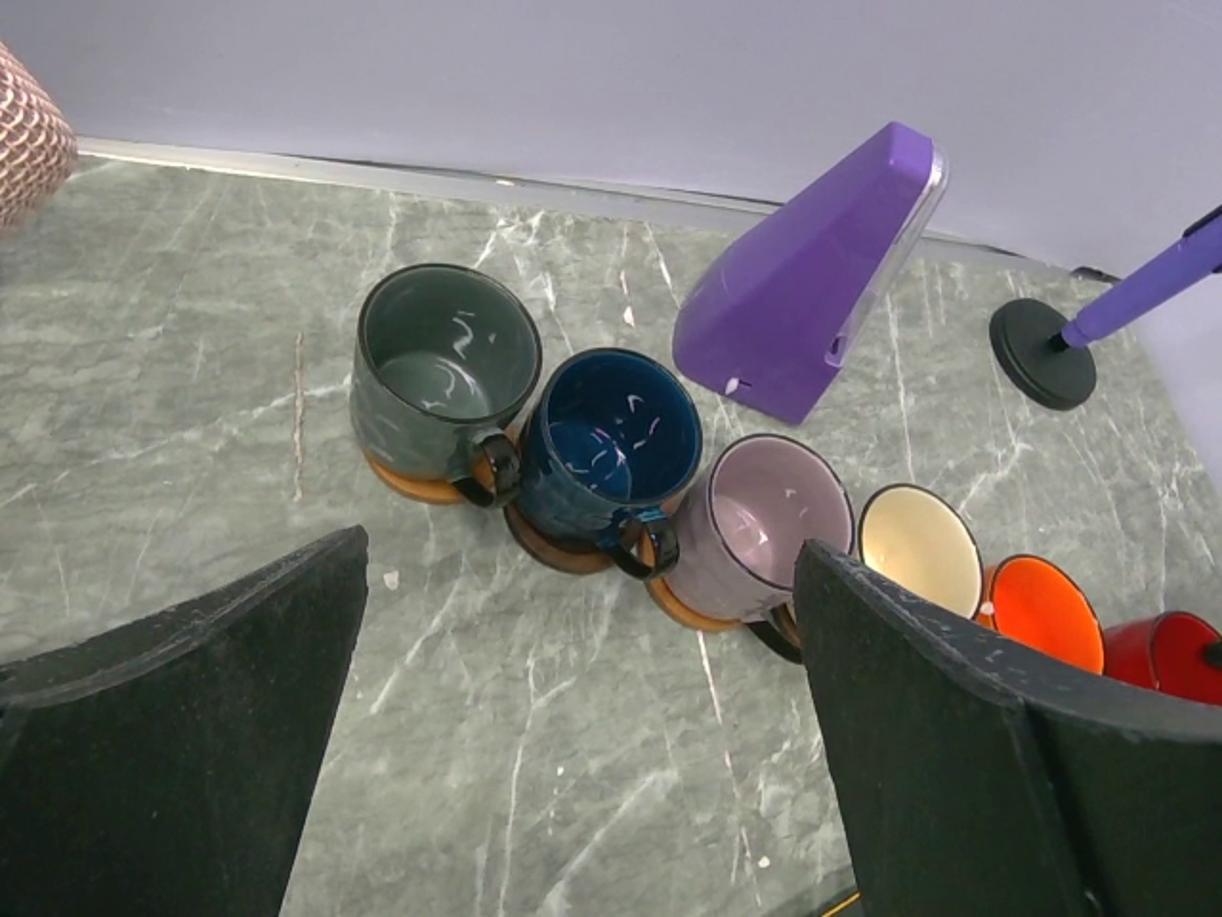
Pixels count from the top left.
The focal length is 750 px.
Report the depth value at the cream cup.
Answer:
45.5 cm
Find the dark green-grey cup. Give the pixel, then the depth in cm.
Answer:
(443, 362), 43.6 cm
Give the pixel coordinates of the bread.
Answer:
I can't see the bread here.
